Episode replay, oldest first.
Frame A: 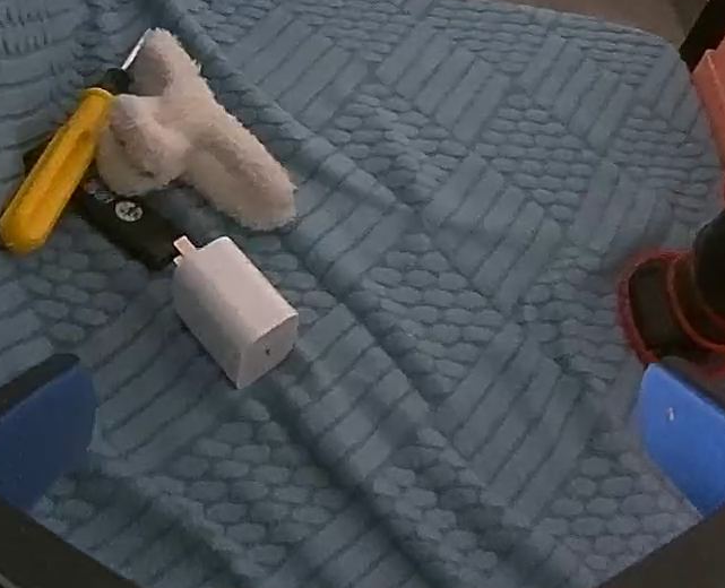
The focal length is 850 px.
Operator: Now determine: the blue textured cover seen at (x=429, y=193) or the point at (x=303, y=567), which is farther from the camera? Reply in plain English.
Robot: The blue textured cover seen at (x=429, y=193) lies farther out.
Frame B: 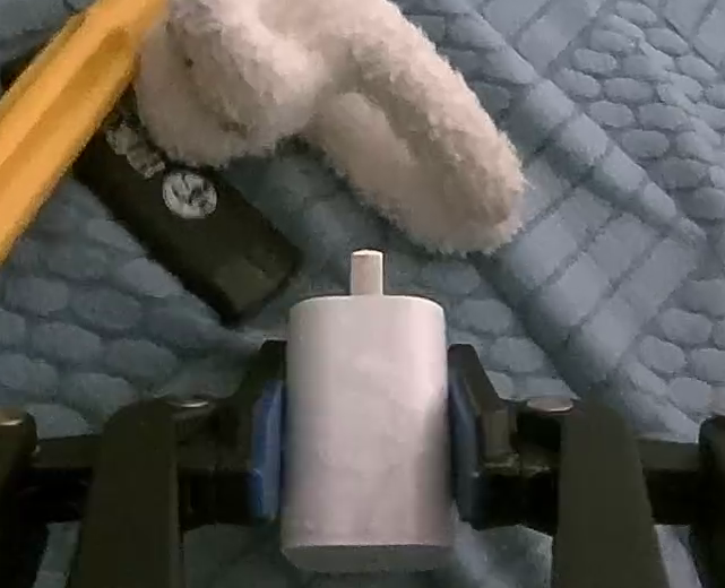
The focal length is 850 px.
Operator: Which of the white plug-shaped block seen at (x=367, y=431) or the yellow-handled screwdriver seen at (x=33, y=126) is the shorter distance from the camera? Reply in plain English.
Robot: Pretty sure it's the white plug-shaped block.
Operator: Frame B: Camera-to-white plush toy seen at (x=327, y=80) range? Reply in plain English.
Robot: Somewhere near 171 mm.
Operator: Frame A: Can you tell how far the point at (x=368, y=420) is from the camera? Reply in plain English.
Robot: About 342 mm.
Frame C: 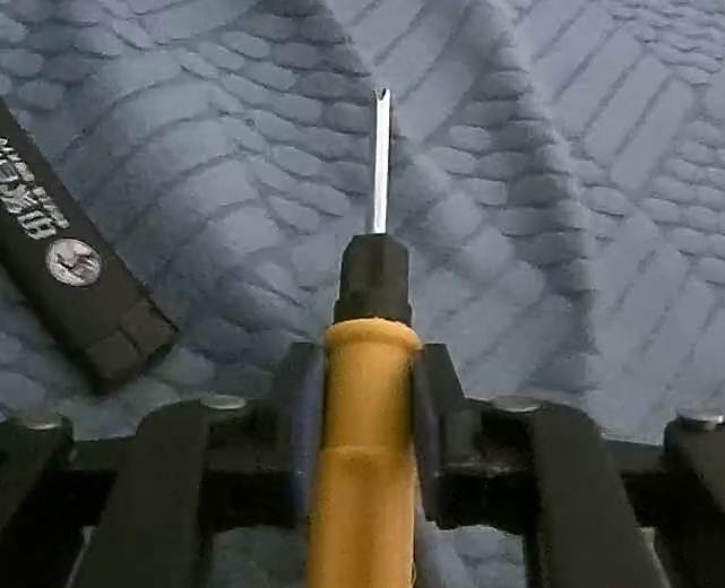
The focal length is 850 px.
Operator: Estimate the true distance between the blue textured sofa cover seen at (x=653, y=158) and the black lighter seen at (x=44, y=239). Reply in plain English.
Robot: roughly 187 mm
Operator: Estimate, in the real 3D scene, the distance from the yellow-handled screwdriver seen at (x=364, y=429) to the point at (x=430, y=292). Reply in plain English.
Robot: Best guess: 86 mm.
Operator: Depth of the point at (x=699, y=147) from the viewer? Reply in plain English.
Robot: I'd say 269 mm.
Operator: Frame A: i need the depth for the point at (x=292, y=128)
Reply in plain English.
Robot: Looks like 406 mm.
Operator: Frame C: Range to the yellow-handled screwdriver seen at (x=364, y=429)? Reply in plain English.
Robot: It's about 131 mm away.
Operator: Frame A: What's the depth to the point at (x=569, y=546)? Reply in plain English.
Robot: 331 mm, roughly.
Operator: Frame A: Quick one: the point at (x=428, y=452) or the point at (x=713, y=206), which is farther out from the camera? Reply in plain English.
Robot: The point at (x=713, y=206) is further.
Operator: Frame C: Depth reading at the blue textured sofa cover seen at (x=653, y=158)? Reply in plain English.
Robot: 260 mm, roughly.
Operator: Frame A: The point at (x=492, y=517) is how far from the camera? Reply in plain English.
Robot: Close to 329 mm.
